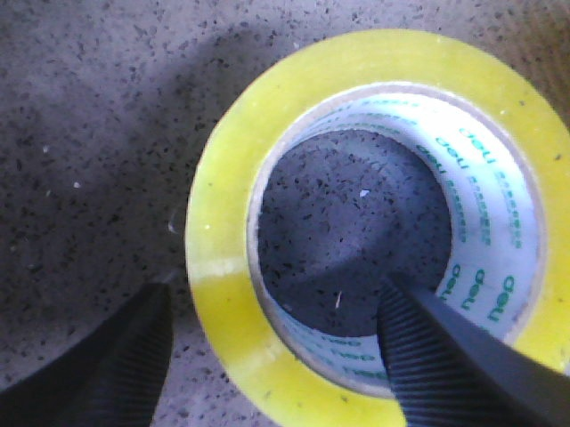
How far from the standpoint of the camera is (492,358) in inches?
2.84

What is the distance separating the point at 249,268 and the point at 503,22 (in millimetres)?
142

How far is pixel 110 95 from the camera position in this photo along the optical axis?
0.16m

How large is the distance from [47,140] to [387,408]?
0.14 metres

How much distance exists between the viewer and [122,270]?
153mm

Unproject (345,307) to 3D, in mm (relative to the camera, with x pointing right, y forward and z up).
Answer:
(22, 159, -41)

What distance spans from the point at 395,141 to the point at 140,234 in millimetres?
99

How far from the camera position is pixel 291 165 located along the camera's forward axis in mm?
162

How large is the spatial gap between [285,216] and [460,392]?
0.305ft

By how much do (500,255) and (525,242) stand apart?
10 millimetres

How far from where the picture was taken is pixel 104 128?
0.521ft

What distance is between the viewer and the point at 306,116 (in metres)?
0.11

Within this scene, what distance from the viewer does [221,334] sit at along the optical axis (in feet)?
0.35

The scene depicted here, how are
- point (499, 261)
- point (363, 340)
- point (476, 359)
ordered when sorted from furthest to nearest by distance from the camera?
point (363, 340)
point (499, 261)
point (476, 359)

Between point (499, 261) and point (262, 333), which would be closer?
point (262, 333)

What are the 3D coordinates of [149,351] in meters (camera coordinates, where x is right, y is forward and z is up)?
(-0.030, 0.096, -0.035)

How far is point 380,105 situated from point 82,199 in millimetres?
106

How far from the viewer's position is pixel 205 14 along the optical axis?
0.17m

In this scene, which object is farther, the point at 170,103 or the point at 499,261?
the point at 170,103

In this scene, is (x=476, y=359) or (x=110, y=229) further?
(x=110, y=229)

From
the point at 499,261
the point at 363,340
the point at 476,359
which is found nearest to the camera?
the point at 476,359

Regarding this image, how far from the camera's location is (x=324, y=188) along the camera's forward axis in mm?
162

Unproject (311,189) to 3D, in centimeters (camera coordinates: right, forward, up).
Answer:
(1.0, 16.2, 0.1)
